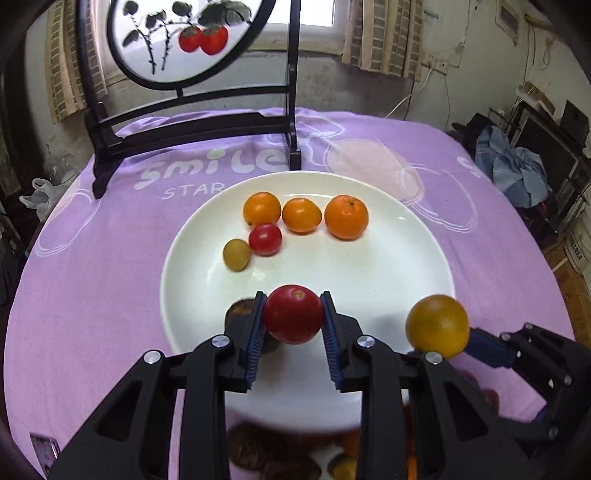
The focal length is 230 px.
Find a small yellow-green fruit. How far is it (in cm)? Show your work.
Position in the image: (236, 255)
Edge pixels: (228, 268), (245, 241)
Span in pixels = √((245 − 228)² + (268 − 241)²) = 32 px
True span ≈ 2.8 cm
Depth = focal length × true span / span in pixels = 230 × 2.8 / 32 = 20.1 cm
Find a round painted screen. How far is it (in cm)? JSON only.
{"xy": [192, 126], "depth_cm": 30.9}
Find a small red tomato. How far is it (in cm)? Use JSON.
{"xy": [265, 239], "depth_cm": 20.1}
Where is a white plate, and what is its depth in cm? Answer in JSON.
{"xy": [369, 281], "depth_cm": 20.2}
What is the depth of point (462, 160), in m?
0.37
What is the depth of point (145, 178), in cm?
29.3
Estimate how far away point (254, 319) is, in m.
0.09
